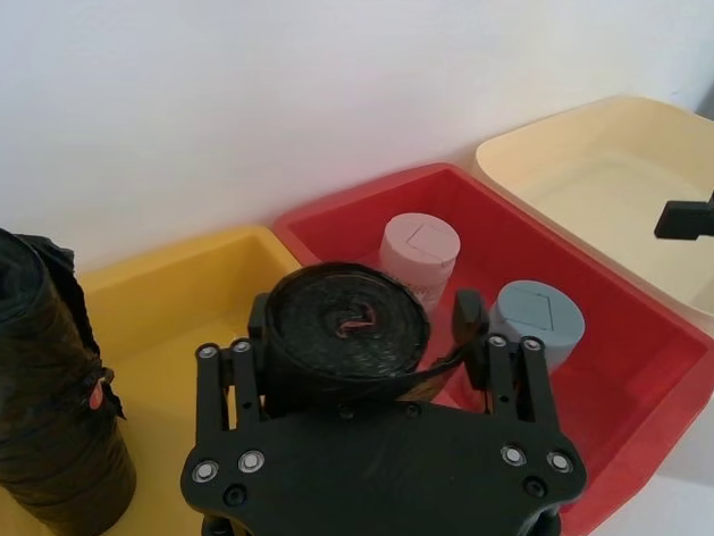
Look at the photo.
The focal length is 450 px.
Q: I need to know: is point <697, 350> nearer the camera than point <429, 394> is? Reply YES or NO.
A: NO.
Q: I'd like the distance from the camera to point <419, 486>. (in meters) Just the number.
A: 0.108
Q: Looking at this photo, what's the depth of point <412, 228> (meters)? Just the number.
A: 0.303
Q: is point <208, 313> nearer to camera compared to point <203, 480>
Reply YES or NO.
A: NO.
